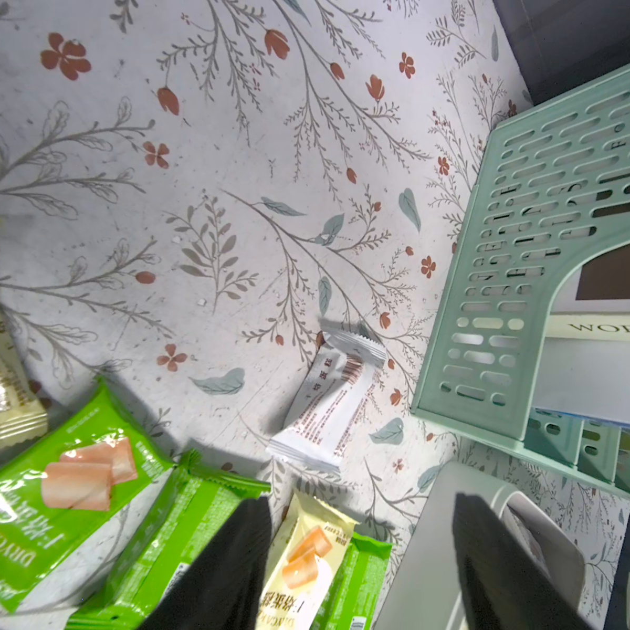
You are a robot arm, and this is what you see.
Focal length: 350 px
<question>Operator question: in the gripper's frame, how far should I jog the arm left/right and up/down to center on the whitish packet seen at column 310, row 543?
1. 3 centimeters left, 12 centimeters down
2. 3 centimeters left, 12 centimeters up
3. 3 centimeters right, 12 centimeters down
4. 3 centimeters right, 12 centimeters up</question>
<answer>1</answer>
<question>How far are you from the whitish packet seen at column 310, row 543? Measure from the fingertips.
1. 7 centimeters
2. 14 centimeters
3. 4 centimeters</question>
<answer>2</answer>
